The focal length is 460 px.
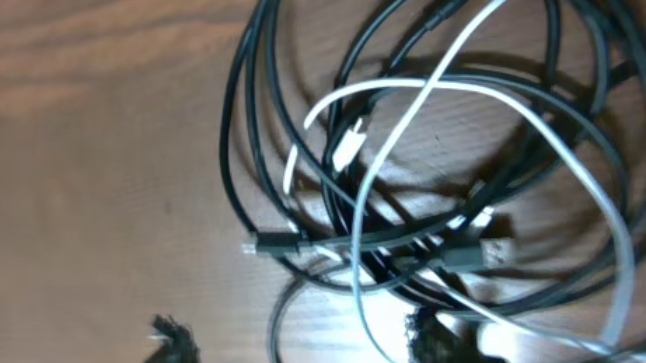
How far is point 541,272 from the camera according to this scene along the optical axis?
212mm

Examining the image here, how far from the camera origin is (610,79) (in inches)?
7.05

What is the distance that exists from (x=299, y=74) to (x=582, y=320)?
0.17 m

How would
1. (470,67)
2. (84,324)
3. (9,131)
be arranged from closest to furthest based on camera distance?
1. (470,67)
2. (9,131)
3. (84,324)

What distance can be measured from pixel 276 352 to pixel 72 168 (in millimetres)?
159

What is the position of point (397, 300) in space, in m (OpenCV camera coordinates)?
(0.038, 0.061, 0.233)

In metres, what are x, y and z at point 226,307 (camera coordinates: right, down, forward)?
(-0.057, 0.074, 0.261)

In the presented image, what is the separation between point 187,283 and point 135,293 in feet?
0.13

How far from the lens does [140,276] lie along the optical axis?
0.27 m

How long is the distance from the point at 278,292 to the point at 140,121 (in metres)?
0.12

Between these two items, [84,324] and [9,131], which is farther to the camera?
[84,324]

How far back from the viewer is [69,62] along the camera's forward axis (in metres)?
0.23

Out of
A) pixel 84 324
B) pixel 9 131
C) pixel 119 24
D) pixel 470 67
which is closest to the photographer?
pixel 470 67

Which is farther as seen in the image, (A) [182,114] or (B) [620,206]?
(A) [182,114]

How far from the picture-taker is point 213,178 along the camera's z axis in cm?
23.3

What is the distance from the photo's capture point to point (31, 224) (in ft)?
0.90

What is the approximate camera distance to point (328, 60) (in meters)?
0.20

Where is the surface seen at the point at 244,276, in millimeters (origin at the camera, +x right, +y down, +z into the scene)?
(-44, 53, 250)

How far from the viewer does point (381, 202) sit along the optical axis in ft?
0.71

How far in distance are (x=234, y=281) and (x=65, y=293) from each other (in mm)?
127

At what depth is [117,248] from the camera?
0.26 metres

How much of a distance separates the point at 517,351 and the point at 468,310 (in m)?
0.04
